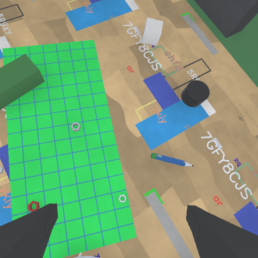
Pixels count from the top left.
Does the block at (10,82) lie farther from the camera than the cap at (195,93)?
no
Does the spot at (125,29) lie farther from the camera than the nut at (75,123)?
yes
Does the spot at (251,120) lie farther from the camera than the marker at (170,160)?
yes
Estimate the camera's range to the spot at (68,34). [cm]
45.3 cm, roughly.
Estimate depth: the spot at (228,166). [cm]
I'd say 41.4 cm.
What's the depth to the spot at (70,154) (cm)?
Roughly 37.0 cm.
